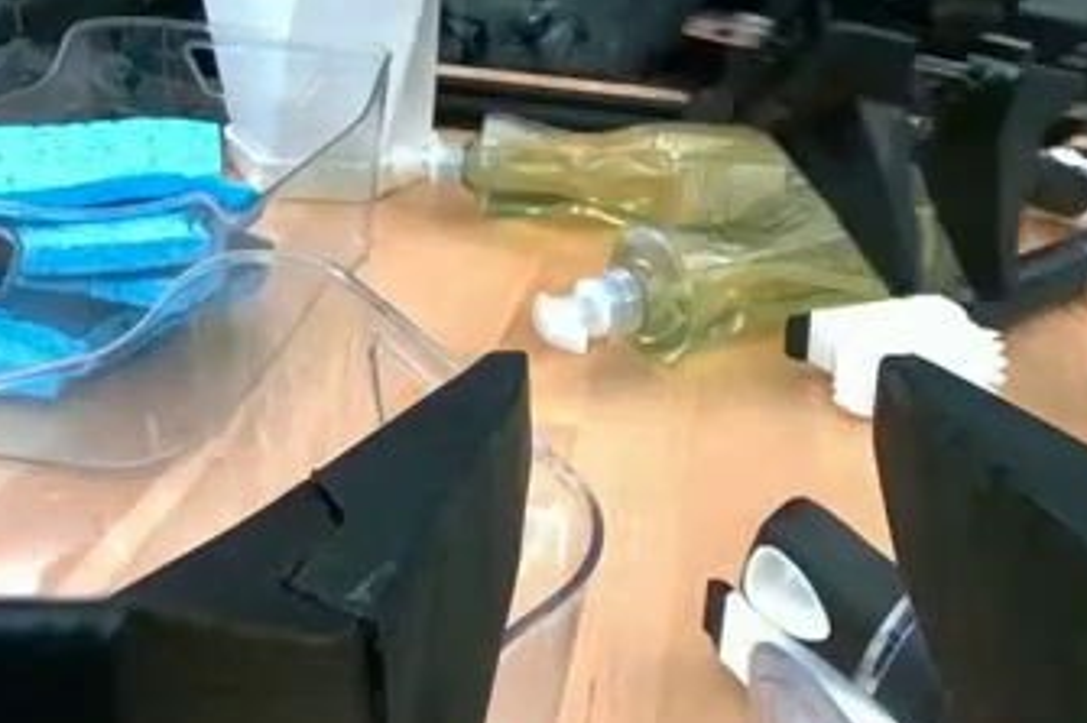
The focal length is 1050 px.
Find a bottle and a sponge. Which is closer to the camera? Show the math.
Bottle: at (673, 173), depth: about 59.8 cm
Sponge: at (131, 160), depth: about 41.0 cm
Compare the depths: 41.0 < 59.8
Closer to the camera: sponge
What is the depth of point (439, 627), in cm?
7.2
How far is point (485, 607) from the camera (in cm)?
8.5
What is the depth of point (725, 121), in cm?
35.9
